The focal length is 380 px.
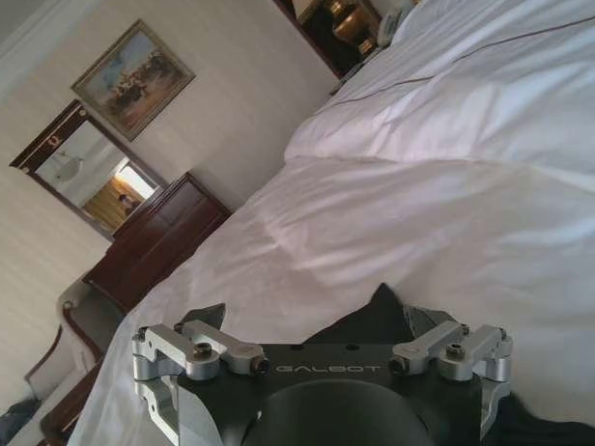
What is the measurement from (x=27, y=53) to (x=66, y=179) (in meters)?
1.006

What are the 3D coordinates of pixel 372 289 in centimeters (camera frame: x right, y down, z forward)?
(9.1, 8.1, 46.2)

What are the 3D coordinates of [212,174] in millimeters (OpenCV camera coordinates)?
(-780, -446, 3452)

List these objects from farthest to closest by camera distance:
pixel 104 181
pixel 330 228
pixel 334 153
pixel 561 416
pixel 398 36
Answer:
1. pixel 104 181
2. pixel 398 36
3. pixel 334 153
4. pixel 330 228
5. pixel 561 416

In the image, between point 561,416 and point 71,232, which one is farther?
point 71,232

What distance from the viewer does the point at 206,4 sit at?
10.570ft

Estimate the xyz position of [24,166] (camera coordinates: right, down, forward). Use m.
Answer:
(-2.233, -0.463, 3.066)

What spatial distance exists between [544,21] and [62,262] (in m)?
3.729

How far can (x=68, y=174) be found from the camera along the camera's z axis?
315.4 cm

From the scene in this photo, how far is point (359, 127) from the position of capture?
848mm

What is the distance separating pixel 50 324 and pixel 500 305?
3943mm

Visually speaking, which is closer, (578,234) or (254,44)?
(578,234)

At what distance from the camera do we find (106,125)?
3189 millimetres

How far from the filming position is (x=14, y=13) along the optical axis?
2738 millimetres

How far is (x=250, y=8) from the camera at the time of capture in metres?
3.302

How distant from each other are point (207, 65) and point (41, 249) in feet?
7.060

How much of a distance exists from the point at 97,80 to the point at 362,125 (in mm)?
3080

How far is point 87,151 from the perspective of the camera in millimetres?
3161

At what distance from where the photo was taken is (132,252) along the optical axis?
9.732 feet

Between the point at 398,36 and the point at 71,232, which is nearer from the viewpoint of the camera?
the point at 398,36

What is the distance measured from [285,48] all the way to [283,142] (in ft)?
2.743

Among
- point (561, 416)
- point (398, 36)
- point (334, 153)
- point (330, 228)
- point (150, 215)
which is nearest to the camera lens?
point (561, 416)

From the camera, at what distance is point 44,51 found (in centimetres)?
300.1
